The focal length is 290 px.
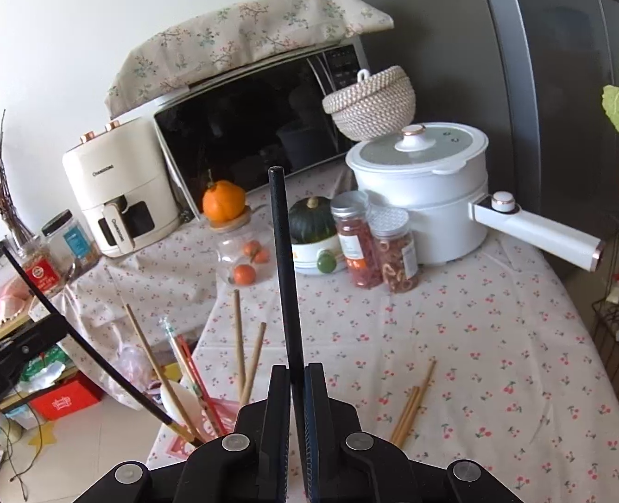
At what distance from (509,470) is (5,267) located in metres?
1.37

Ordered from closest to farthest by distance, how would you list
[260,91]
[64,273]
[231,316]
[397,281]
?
[397,281]
[231,316]
[260,91]
[64,273]

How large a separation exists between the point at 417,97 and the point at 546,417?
31.70 inches

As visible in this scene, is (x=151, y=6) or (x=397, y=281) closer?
(x=397, y=281)

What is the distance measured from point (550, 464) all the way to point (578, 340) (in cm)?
17.9

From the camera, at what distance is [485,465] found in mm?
263

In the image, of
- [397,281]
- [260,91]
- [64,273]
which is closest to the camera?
[397,281]

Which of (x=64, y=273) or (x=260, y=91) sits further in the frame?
(x=64, y=273)

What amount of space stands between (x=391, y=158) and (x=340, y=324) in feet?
0.88

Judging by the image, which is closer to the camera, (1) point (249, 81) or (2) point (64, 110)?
(1) point (249, 81)

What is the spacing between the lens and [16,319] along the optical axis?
2.234 feet

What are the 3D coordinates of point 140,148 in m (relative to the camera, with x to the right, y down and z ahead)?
(-0.385, -0.245, 0.698)

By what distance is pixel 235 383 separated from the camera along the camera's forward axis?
0.47m

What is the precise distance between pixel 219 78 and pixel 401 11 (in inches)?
19.37

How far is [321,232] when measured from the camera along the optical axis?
600mm

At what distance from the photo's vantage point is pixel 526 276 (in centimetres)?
46.1

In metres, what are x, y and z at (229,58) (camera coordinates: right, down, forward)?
(-0.152, -0.383, 0.585)

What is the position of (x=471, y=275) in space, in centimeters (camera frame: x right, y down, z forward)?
(26.0, 3.5, 50.5)

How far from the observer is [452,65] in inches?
25.54

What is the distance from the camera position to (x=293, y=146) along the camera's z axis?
2.429 feet

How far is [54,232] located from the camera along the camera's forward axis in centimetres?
67.7

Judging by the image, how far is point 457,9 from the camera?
53.7cm

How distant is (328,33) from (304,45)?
59mm
